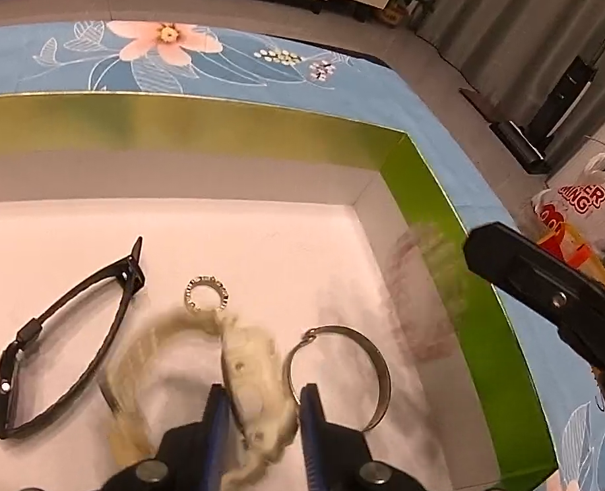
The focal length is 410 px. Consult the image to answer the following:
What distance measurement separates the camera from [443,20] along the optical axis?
225.7cm

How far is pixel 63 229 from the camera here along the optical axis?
18.5 centimetres

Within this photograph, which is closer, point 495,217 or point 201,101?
point 201,101

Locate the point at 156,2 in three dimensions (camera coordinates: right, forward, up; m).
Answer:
(-0.552, 1.344, 1.001)

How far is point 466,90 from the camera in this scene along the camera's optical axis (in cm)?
204.4

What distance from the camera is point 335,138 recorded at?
22.4 centimetres

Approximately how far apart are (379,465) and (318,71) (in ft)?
1.335

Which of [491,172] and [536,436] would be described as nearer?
[536,436]

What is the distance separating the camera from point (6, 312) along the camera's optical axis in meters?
0.149

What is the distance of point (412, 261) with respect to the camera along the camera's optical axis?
0.234 meters

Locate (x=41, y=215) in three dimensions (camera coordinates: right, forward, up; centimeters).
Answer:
(-13.7, 18.3, 1.9)

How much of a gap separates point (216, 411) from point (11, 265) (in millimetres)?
140

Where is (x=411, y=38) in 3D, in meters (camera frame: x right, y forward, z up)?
(0.720, 2.316, 1.346)

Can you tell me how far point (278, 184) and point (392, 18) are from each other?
2.442 meters

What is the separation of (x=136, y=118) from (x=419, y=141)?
0.309 meters

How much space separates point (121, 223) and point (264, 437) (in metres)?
0.144

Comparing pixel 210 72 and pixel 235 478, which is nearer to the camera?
pixel 235 478

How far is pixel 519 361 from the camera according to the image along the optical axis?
16.4 cm

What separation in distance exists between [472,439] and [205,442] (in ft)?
0.518

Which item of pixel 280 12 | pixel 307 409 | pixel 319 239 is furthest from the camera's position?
pixel 280 12

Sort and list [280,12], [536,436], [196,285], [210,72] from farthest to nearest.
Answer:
[280,12], [210,72], [196,285], [536,436]

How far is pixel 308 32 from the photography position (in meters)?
1.640

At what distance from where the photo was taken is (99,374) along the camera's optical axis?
6.04 inches
